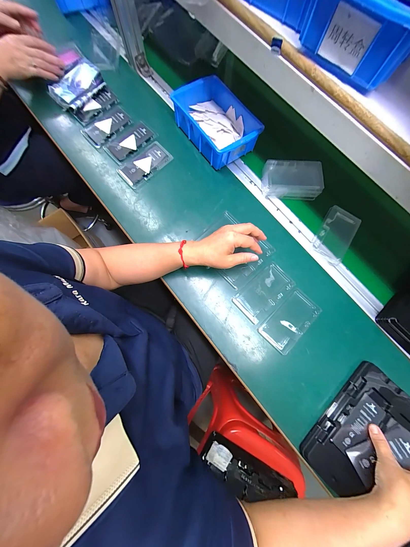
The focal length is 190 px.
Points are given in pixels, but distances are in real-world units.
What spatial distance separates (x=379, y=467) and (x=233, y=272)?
15.80 inches

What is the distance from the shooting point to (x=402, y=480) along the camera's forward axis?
28.3cm

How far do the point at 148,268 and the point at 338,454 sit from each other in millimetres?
484

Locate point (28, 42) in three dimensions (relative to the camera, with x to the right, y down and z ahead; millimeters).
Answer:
(-434, -568, 479)

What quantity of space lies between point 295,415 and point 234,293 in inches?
10.14

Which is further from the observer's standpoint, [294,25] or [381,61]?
[294,25]

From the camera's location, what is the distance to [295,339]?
40.5 centimetres

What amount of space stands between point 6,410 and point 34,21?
2.902 ft

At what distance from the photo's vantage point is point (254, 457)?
0.56 m

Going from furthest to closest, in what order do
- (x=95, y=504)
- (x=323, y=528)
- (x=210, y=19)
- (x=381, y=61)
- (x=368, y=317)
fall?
(x=368, y=317) → (x=210, y=19) → (x=323, y=528) → (x=381, y=61) → (x=95, y=504)

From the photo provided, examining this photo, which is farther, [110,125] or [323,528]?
[110,125]

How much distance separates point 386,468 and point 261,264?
38.6 cm

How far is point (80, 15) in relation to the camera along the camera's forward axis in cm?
58.5

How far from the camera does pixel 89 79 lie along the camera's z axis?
1.680ft

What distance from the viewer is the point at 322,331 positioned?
407 mm

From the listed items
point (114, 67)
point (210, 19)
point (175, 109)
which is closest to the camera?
point (210, 19)

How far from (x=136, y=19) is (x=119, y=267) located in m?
0.63

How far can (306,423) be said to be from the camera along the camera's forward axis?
0.37 m

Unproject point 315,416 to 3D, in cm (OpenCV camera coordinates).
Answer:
(21.1, 27.3, 37.2)

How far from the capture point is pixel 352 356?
1.303 ft

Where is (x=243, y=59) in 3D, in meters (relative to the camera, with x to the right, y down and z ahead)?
(0.064, -0.353, 0.321)

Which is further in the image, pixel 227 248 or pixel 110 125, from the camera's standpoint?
pixel 110 125

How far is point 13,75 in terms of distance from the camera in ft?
1.63
